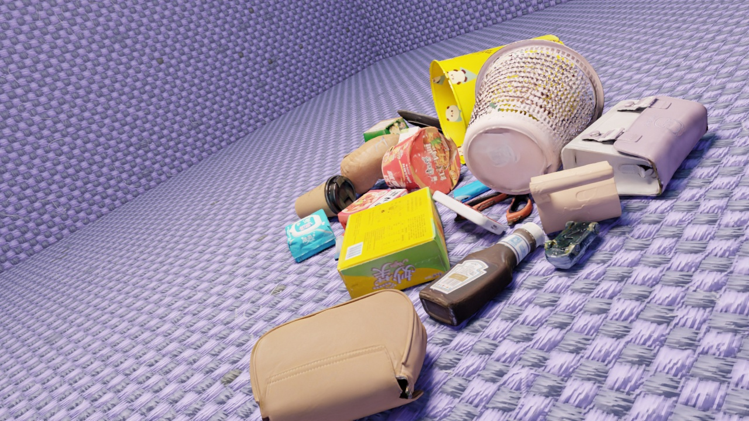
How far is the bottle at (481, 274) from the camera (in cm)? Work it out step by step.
Edge pixels: (429, 315), (542, 230)
Real size parallel to the image plane ≈ 18.9 cm
Size in the image = sqrt((542 - 429)^2 + (315 - 230)^2) = 141 px
Focal length ≈ 540 px
Depth = focal length * real size / size in the image = 540 * 18.9 / 141 = 72.4 cm
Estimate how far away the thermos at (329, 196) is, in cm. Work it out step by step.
Edge pixels: (299, 217), (352, 183)
Real size parallel to the image plane ≈ 14.1 cm
Size in the image = sqrt((352 - 299)^2 + (217 - 183)^2) = 63 px
Depth = focal length * real size / size in the image = 540 * 14.1 / 63 = 120.9 cm
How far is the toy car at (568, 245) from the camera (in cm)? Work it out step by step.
Edge pixels: (550, 263), (596, 222)
Real size parallel to the image plane ≈ 8.1 cm
Size in the image = sqrt((596 - 550)^2 + (263 - 222)^2) = 62 px
Depth = focal length * real size / size in the image = 540 * 8.1 / 62 = 70.5 cm
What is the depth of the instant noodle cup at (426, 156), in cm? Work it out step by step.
Edge pixels: (381, 161), (460, 161)
Real size parallel to the image plane ≈ 15.9 cm
Size in the image = 460 - 381 = 79 px
Depth = focal length * real size / size in the image = 540 * 15.9 / 79 = 108.7 cm
